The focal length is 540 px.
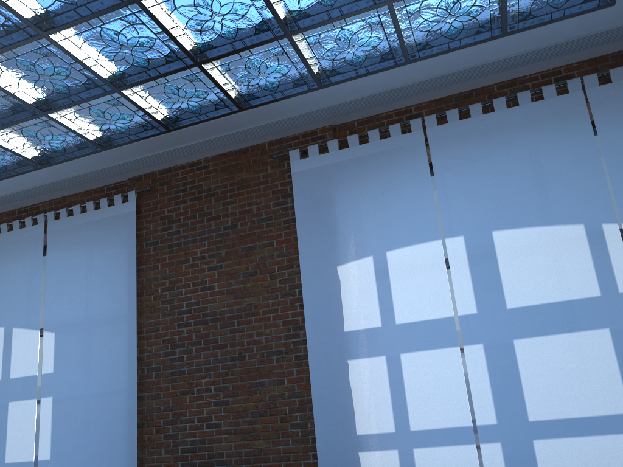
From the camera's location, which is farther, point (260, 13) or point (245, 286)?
point (245, 286)

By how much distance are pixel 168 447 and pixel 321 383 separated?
1681mm

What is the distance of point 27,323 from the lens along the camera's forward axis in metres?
6.00

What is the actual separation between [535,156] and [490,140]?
40 centimetres

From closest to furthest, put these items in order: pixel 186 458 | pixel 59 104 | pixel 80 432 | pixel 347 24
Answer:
1. pixel 347 24
2. pixel 59 104
3. pixel 186 458
4. pixel 80 432

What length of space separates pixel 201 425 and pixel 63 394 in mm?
1635

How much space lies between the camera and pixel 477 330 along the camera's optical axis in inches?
172

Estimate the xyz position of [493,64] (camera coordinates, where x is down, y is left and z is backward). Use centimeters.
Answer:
(-163, -155, -460)

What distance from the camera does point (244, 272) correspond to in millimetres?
5308

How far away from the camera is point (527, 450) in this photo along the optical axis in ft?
13.3

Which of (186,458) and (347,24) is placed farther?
(186,458)

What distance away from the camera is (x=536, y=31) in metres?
4.26

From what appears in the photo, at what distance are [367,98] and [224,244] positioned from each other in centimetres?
200

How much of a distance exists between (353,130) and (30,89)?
2.84 meters

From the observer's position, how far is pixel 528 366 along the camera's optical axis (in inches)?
165

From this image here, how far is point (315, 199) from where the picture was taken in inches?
203

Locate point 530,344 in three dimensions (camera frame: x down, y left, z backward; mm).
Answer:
(701, -1717, -4220)

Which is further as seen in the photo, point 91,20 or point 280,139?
point 280,139

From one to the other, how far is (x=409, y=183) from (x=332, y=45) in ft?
4.57

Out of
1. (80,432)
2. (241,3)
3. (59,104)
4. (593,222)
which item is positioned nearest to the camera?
(241,3)

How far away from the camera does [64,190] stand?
20.4 feet

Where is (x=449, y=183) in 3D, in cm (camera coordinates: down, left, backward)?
(-62, -122, -473)

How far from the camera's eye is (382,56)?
4.41 meters
